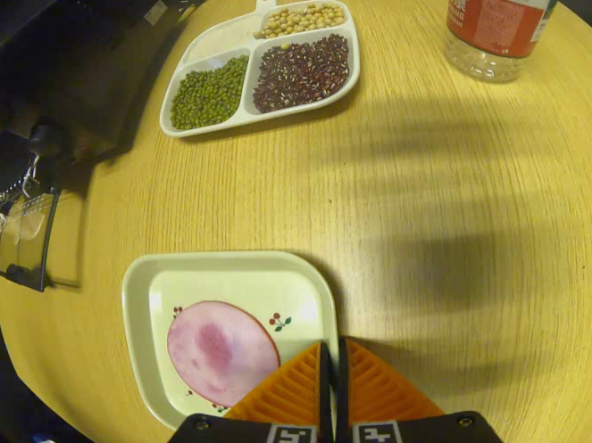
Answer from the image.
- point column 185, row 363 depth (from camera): 15.4 cm
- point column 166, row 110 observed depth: 19.3 cm
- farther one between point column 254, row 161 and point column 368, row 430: Point column 254, row 161
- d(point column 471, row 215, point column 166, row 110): 22.6 cm
